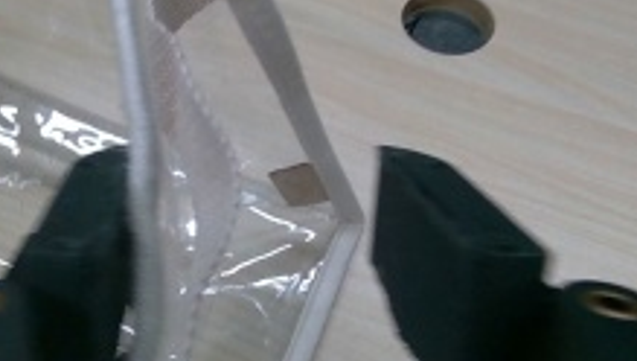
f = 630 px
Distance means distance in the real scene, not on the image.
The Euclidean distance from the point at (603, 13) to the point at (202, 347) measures 282 millimeters.
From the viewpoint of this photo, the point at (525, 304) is 78 millimeters away.
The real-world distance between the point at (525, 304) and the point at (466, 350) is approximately 9 millimeters.
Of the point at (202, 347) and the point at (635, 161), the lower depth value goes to the point at (202, 347).
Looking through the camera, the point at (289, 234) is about 299 millimeters away.
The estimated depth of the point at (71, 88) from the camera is 332 millimeters.
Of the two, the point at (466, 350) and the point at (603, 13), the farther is the point at (603, 13).
